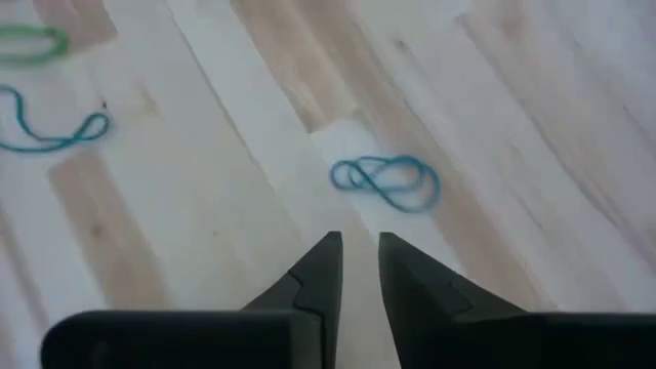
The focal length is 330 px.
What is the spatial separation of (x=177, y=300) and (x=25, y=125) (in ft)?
0.564

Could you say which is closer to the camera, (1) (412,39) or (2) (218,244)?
(2) (218,244)

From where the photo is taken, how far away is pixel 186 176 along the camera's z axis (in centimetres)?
24.0

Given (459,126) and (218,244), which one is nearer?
(218,244)

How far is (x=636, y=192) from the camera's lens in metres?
0.250

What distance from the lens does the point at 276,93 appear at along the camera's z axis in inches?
10.00

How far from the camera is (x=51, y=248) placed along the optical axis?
0.744 feet

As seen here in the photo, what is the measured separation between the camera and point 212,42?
260mm

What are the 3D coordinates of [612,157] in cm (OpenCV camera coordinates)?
(21.8, -2.3, 25.5)

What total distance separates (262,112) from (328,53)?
7.0cm

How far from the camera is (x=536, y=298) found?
233 mm

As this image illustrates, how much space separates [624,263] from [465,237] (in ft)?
0.386

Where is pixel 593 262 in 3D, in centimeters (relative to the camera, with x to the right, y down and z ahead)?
(19.1, 5.5, 23.9)

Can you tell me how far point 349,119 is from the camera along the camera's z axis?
0.829 feet

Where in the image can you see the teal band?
(386,181)

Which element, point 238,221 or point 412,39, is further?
point 412,39

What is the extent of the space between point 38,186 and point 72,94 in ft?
0.233

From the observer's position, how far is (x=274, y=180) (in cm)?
24.2
